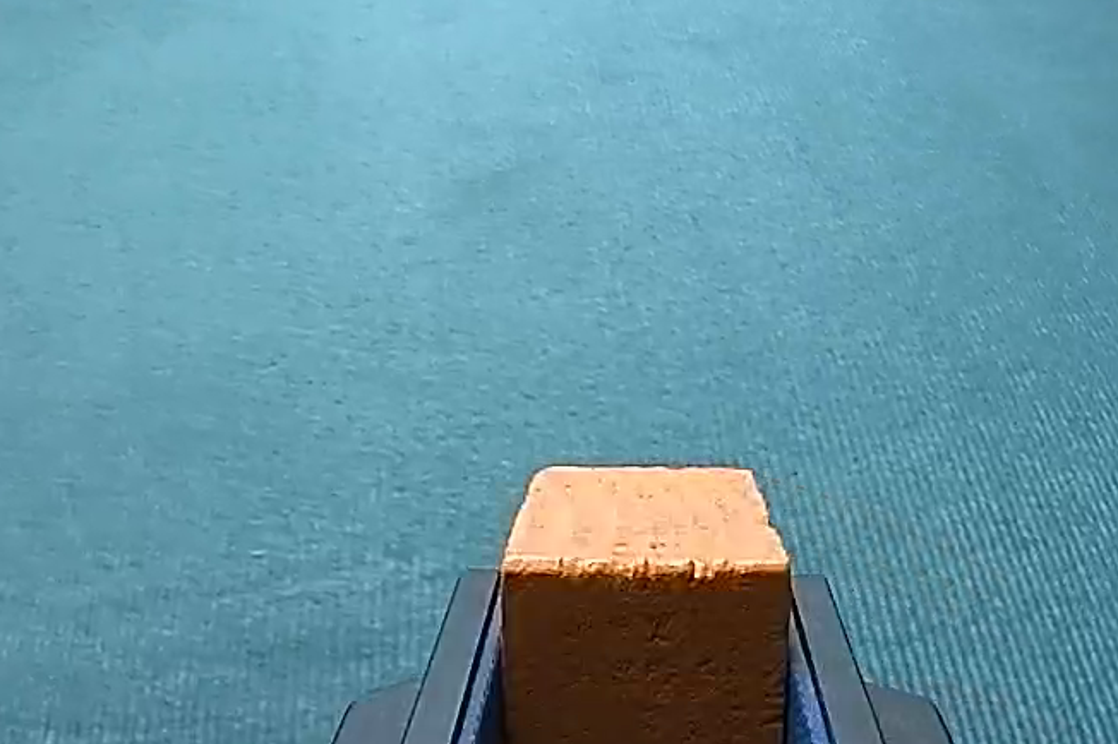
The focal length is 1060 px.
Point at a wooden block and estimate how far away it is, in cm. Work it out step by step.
Position in the image: (647, 592)
Edges: (504, 684), (782, 684)
Size in pixels = 782 - 504 = 278 px
True size ≈ 2.8 cm
Distance = focal length * true size / size in pixels = 1060 * 2.8 / 278 = 10.7 cm
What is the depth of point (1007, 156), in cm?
29.9
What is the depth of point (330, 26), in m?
0.342
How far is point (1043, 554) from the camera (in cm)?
19.5
